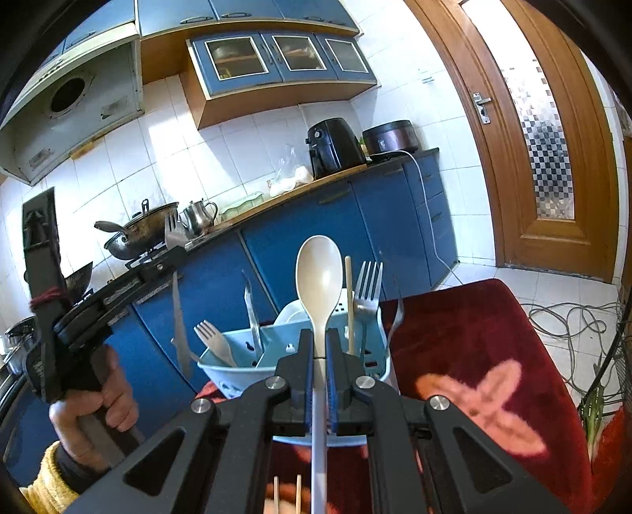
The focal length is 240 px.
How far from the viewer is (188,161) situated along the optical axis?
97.3 centimetres

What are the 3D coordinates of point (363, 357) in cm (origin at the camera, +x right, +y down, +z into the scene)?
(4.7, 8.4, 23.2)

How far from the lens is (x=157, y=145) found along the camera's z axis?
0.87 m

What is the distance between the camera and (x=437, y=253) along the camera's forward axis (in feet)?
4.24

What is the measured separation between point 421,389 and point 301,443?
0.16 m

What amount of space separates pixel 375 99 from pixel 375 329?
65.95 inches

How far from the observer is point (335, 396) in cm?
7.3

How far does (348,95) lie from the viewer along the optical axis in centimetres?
131.7

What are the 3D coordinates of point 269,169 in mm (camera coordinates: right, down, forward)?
(-259, -572, 1210)

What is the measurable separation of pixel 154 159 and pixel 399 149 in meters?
1.27

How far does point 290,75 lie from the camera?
2.843 ft

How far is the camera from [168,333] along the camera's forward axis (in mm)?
589

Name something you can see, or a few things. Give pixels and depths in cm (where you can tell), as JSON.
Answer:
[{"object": "light blue utensil basket", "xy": [221, 366]}, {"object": "dark red rug", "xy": [494, 328], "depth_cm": 27.5}, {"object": "cream spoon", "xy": [319, 273], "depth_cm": 14.4}]

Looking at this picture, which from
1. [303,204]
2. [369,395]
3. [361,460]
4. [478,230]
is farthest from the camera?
[478,230]

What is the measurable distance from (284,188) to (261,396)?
105.1 centimetres

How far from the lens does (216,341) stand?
0.26 m

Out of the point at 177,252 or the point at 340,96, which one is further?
the point at 340,96

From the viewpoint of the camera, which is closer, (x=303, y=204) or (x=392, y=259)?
(x=303, y=204)
